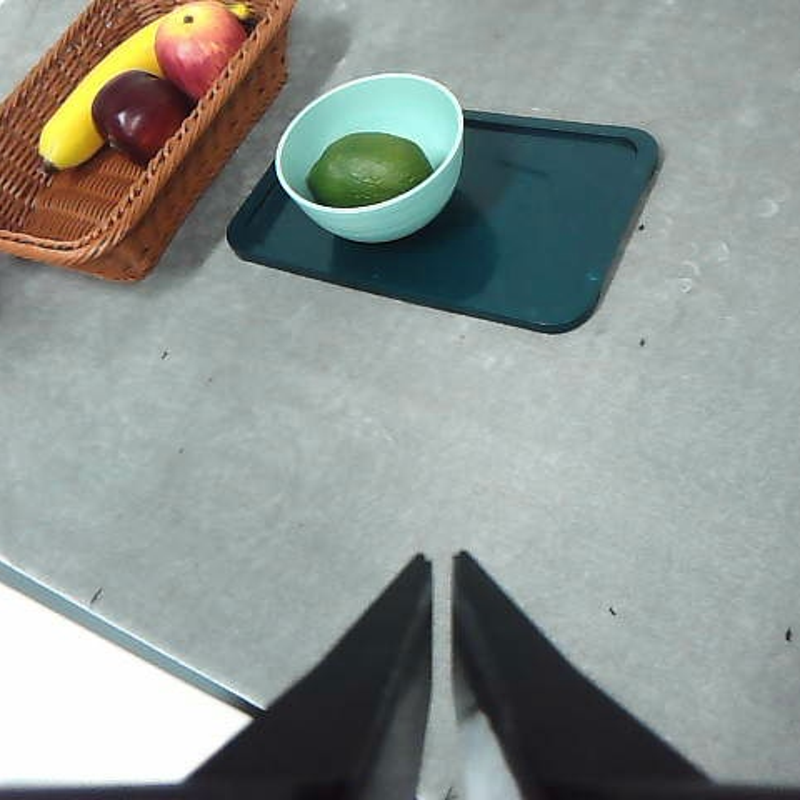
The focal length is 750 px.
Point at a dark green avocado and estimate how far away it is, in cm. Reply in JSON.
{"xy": [370, 169], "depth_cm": 46.4}
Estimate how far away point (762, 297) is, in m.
0.42
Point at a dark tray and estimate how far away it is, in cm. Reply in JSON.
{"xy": [559, 217], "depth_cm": 47.3}
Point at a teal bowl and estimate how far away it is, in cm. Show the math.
Pixel: (379, 117)
Edge pixels: (275, 158), (462, 158)
Apparent size = 462 − 275 = 187 px
Real size ≈ 12.3 cm
Distance from the camera = focal length × real size / apparent size = 750 × 12.3 / 187 = 49.3 cm
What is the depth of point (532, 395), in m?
0.42
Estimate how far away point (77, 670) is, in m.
0.39
